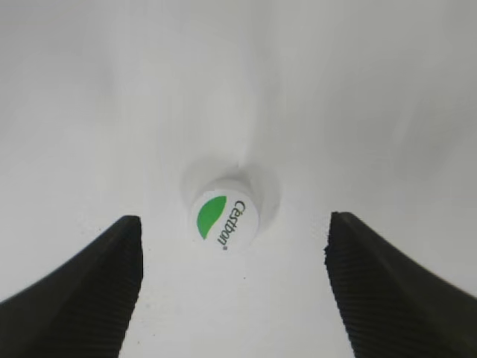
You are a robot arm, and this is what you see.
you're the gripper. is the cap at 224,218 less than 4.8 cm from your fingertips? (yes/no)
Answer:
Yes
